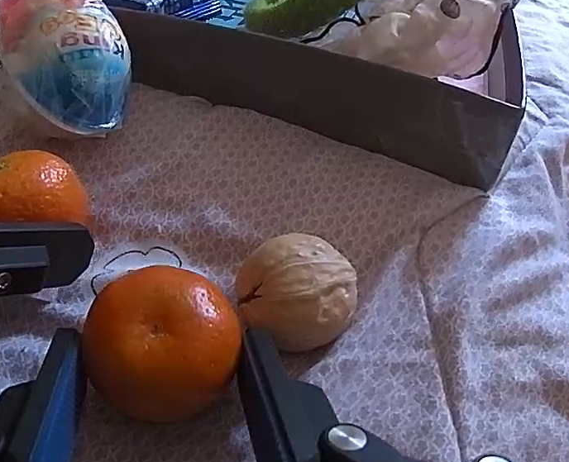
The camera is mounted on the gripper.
In this picture, how far from the camera is the surface at (549, 333), in cm? Format: JSON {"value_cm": 14.8}
Camera distance of the surface at (268, 65), in cm? Format: JSON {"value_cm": 19.6}
For the surface at (507, 72) and the surface at (185, 302), which is farther from the camera? Format: JSON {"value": "surface at (507, 72)"}
Tell me how much more distant the surface at (499, 111) is than the surface at (272, 358). I need it in cm. Format: JSON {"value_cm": 7.1}
Find the real distance, not the image one, between the surface at (268, 65) and the surface at (507, 72). I need it in cm. Format: JSON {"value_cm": 12.5}
